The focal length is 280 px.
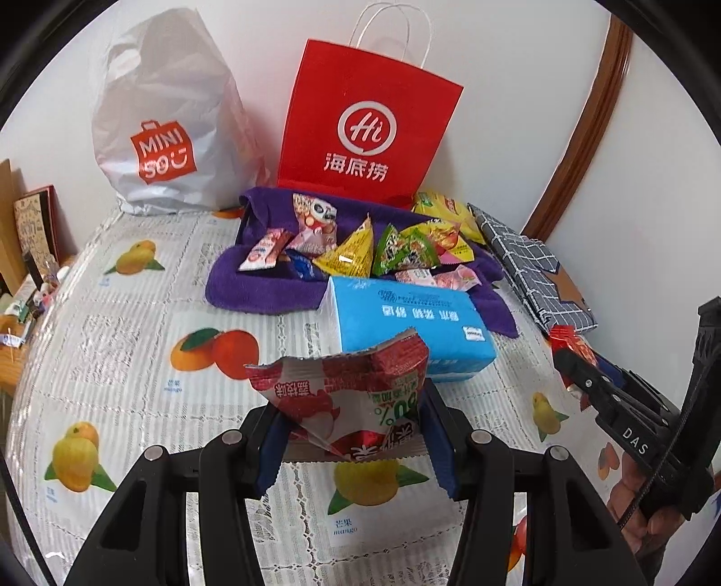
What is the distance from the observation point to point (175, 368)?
0.196 metres

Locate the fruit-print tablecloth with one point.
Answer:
(135, 352)

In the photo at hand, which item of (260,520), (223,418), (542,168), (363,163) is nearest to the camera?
(260,520)

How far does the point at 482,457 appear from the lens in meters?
0.064

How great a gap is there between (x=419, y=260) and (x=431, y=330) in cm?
13.3

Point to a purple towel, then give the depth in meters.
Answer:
[253, 293], 0.242 meters

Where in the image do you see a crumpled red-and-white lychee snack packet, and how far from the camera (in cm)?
(347, 397), 8.4 cm

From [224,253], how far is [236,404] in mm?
147

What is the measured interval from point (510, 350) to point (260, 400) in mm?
315

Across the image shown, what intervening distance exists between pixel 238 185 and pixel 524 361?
1.550ft

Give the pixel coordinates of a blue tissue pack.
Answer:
(406, 325)

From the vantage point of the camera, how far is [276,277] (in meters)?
0.260

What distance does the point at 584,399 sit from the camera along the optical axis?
13.8 cm

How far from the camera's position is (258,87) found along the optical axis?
1.072 feet

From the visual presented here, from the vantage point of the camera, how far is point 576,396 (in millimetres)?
144

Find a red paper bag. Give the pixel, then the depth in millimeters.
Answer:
(365, 126), 324 millimeters

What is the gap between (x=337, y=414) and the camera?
0.282 ft

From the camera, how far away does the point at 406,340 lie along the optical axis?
3.51 inches

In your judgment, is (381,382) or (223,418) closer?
(381,382)

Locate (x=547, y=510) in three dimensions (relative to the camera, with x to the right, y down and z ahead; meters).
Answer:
(0.049, 0.050, 0.044)

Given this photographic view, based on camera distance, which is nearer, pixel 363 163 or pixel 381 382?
pixel 381 382

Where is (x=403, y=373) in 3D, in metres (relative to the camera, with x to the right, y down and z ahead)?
(0.015, 0.019, 0.084)

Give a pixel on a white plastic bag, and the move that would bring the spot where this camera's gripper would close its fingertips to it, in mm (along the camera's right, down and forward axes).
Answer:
(167, 135), offset (-235, -257, 101)
